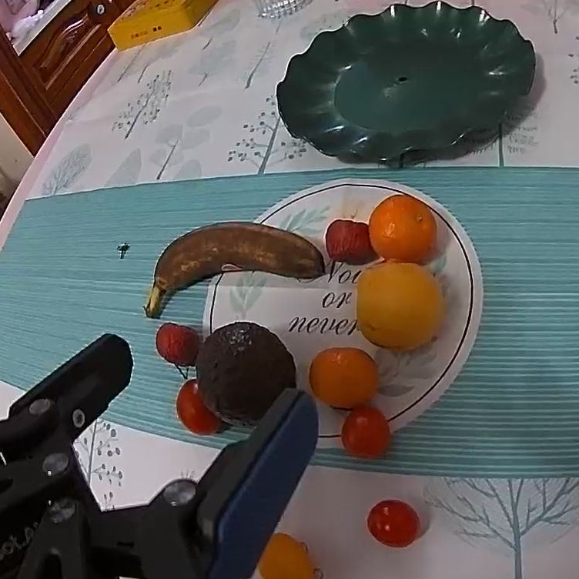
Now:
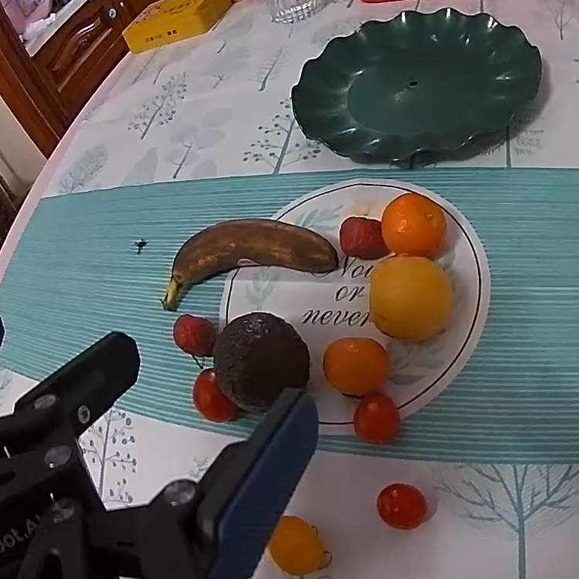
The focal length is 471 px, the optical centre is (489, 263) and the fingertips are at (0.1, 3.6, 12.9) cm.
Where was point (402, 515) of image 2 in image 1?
[394, 532]
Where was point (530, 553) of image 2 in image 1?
[526, 570]
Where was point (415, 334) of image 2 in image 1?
[405, 343]
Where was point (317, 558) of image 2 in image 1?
[308, 577]
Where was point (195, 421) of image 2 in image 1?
[180, 433]
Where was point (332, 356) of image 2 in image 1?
[318, 368]
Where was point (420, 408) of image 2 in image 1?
[410, 421]
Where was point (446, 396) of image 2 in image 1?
[437, 408]
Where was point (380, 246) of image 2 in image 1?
[368, 251]
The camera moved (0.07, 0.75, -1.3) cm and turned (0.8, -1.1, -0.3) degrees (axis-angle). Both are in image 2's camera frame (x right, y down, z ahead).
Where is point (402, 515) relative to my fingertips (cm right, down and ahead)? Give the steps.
In image 1: (394, 532)
Lens distortion: too large to triangulate
Depth by eye ≈ 22.5 cm
Right of the camera ≈ -4.7 cm
Down from the camera ≈ 13.6 cm
Offset = (right, down, depth) - fingertips = (-4.7, 13.6, 22.5) - (0.1, 3.6, 12.9) = (-4.8, 10.0, 9.6) cm
Would the fingertips close on that exact spot? no
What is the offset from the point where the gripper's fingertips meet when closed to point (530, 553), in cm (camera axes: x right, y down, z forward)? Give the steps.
In image 1: (526, 570)
Lens distortion: too large to triangulate
Depth by eye ≈ 22.8 cm
Right of the camera ≈ 2.3 cm
Down from the camera ≈ 16.3 cm
Offset = (right, down, depth) - fingertips = (2.3, 16.3, 22.8) - (0.1, 3.6, 12.9) = (2.2, 12.7, 9.9) cm
Would the fingertips close on that exact spot? no
